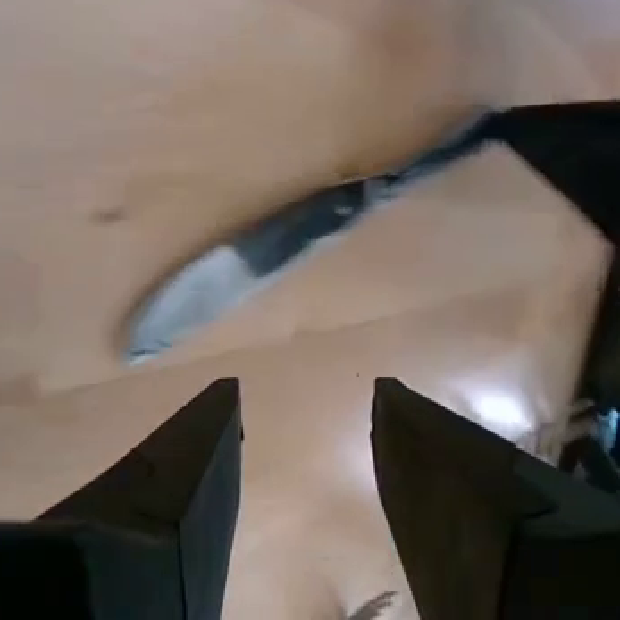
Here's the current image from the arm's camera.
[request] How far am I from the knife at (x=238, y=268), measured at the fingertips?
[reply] Distance is 0.058 m.
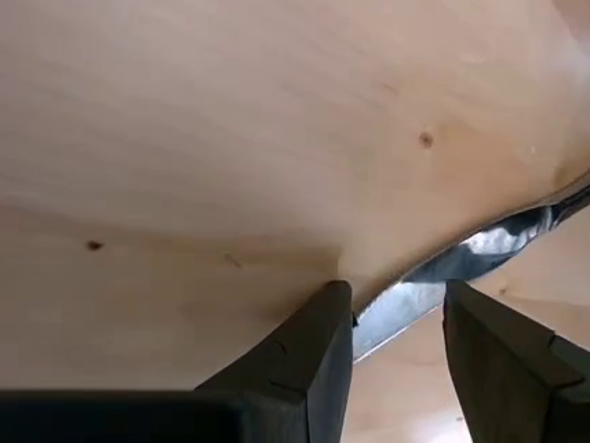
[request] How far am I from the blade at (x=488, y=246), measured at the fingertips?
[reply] Distance is 0.051 m.
